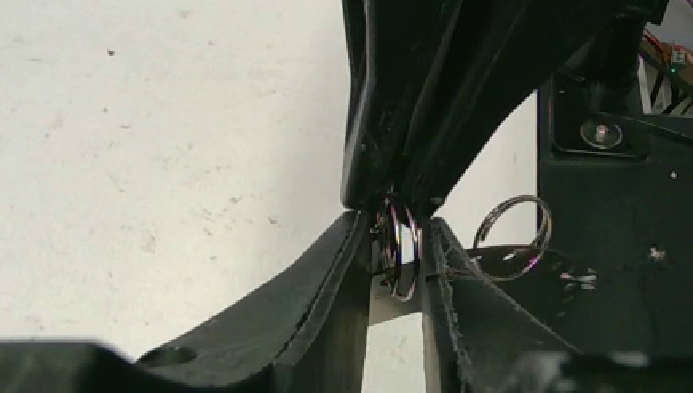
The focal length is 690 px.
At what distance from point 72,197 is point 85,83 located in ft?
0.410

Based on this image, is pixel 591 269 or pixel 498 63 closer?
pixel 498 63

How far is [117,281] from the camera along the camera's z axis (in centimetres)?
45.6

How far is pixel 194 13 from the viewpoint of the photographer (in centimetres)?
64.3

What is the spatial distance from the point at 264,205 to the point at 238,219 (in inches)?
0.79

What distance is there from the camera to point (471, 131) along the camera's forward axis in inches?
5.08

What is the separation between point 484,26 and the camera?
0.381ft

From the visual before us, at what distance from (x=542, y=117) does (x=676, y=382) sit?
50.9 cm

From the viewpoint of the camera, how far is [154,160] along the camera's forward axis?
52.4cm

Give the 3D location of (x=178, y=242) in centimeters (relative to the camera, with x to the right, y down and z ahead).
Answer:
(-11.0, 2.9, 47.4)

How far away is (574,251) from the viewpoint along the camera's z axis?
438 mm

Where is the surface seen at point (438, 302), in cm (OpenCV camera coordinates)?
(1.3, 1.4, 9.5)

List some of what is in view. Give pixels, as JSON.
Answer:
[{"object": "large flat silvery metal keyring", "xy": [401, 265]}]

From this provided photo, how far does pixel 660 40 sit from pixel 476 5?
0.531 metres

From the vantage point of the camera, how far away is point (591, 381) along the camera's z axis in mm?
32

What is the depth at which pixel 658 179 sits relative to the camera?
0.469 meters

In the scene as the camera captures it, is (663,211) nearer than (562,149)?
Yes

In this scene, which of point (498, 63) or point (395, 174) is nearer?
point (498, 63)
